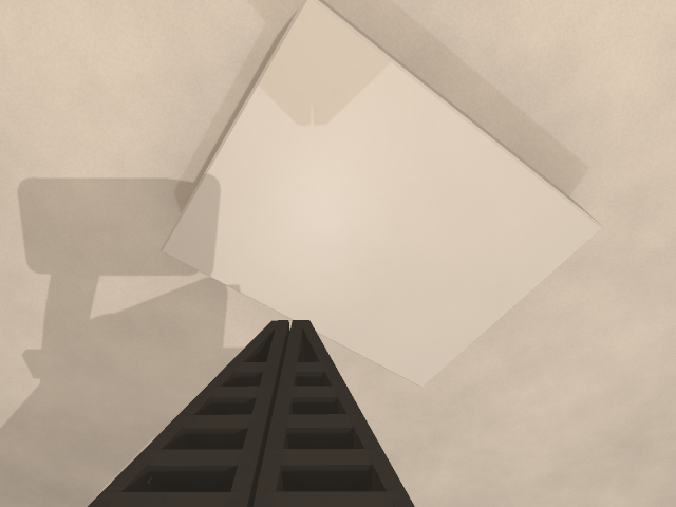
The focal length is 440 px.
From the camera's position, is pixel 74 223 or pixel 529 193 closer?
pixel 529 193

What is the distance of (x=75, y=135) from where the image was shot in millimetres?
150

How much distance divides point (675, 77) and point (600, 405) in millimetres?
156

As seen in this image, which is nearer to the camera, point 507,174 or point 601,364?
point 507,174

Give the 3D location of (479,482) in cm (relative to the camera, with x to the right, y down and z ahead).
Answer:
(8.1, 13.2, 25.5)

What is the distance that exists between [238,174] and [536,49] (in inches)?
3.91

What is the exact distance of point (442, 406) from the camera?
0.221 meters

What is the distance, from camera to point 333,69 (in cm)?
11.6

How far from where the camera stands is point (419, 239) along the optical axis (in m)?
0.143

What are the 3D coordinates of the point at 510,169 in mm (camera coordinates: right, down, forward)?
(51, -25, 131)

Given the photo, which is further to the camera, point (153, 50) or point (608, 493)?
point (608, 493)

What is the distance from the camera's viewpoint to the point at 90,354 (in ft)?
0.661

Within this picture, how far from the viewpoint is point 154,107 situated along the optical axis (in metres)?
0.145

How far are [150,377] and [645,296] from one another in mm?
223

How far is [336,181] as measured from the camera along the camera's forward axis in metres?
0.132

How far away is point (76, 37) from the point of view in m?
0.134

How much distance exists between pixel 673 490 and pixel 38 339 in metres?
0.351
